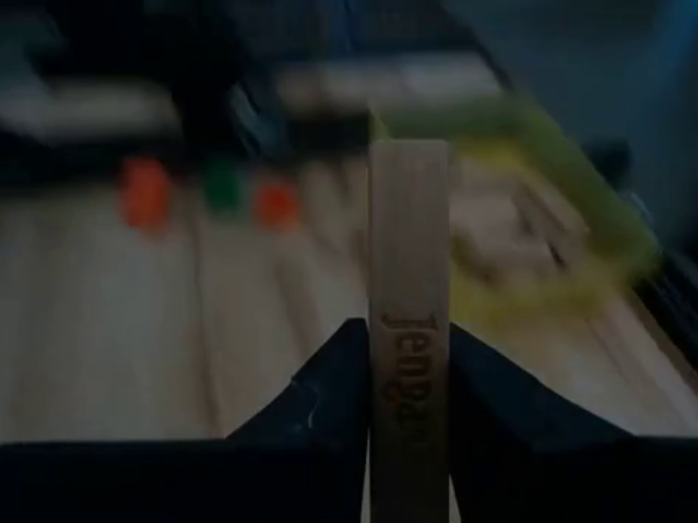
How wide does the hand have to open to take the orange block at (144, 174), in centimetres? I'd estimate 4.2 centimetres.
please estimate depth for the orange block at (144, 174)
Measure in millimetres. About 471 millimetres.
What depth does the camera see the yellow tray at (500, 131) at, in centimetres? Somewhere near 58.0 centimetres.
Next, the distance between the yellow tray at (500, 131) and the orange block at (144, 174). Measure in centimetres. Straight line: 40.3 centimetres.
